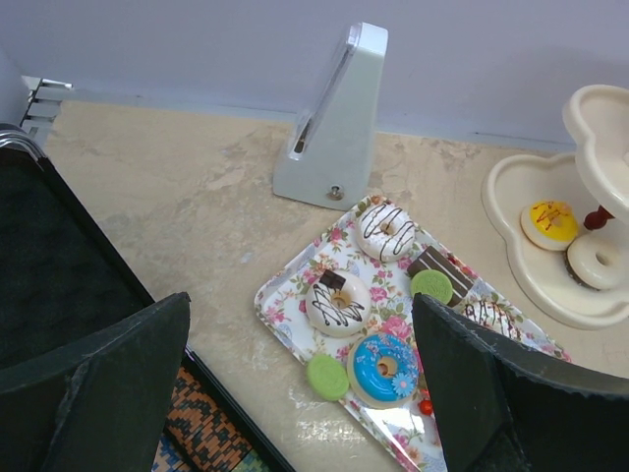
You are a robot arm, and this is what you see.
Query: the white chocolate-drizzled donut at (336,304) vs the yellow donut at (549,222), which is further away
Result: The yellow donut is farther.
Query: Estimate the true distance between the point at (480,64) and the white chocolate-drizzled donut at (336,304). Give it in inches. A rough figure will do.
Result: My estimate is 14 in.
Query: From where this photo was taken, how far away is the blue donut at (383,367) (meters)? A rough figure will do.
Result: 0.36 m, roughly.
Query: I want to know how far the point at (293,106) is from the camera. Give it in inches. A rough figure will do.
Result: The depth is 22 in.
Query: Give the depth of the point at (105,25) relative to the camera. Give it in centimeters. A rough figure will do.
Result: The depth is 45 cm.
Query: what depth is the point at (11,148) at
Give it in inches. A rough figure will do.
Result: Estimated at 7 in.
